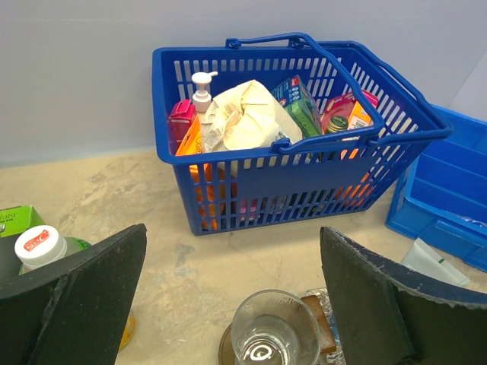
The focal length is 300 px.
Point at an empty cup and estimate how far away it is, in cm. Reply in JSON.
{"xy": [275, 331], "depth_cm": 31.0}
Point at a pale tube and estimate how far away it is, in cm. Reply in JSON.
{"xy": [431, 260], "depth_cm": 25.7}
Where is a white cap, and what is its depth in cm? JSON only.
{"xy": [41, 247], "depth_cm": 21.5}
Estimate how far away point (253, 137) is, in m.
0.346
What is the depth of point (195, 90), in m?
0.550
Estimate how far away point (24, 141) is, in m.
0.558
